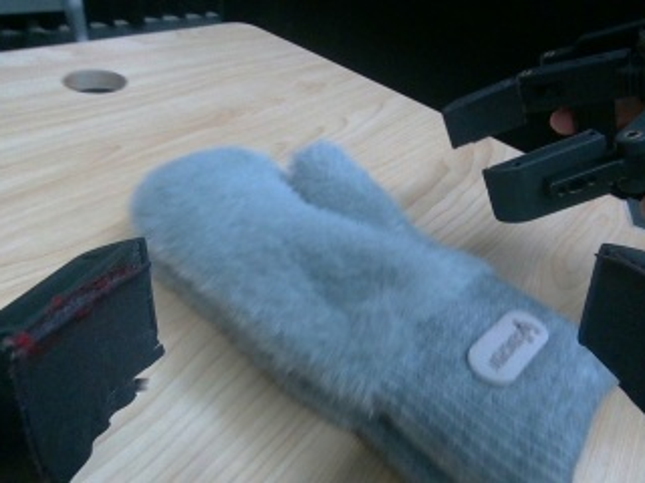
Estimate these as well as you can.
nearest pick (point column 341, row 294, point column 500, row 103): point column 341, row 294
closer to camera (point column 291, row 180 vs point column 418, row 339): point column 418, row 339
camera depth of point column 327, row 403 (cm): 17
